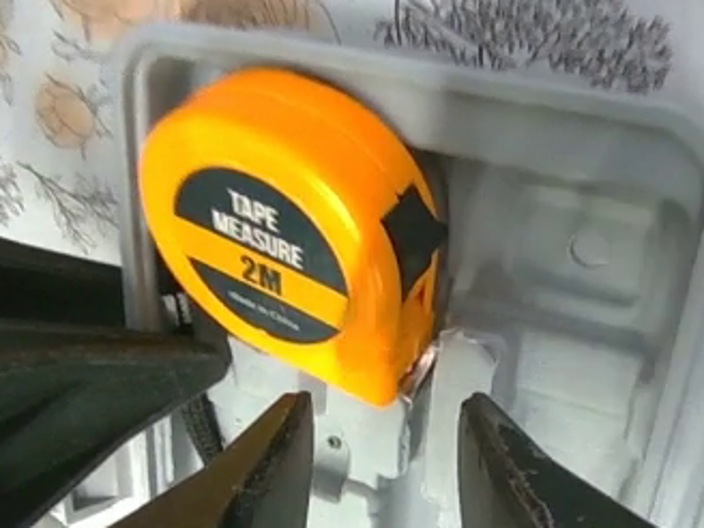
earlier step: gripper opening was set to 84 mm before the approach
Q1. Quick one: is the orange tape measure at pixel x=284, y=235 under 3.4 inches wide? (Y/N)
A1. Y

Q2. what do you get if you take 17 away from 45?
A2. 45 minus 17 is 28.

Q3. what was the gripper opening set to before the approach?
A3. it was set to 84 mm.

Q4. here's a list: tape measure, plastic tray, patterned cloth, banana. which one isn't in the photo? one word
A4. banana

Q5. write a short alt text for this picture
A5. a rounded measuring tool sits in a moulded plastic tray, with dark gripper fingers at the edge of the view.

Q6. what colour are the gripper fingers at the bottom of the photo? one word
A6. black

